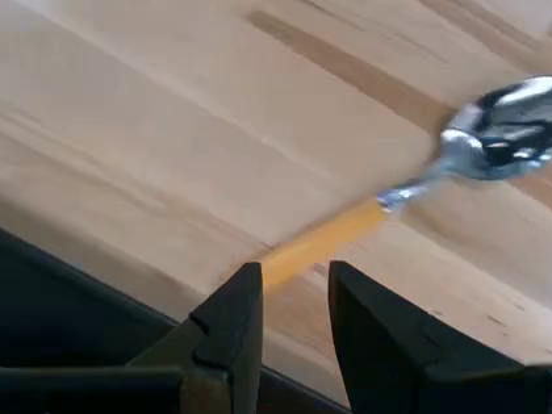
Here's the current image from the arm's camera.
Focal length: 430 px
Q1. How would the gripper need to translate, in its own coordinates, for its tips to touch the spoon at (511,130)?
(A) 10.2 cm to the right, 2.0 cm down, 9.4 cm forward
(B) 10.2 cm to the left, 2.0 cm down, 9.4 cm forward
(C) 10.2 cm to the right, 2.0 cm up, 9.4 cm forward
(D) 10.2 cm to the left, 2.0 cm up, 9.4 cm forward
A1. (C) 10.2 cm to the right, 2.0 cm up, 9.4 cm forward

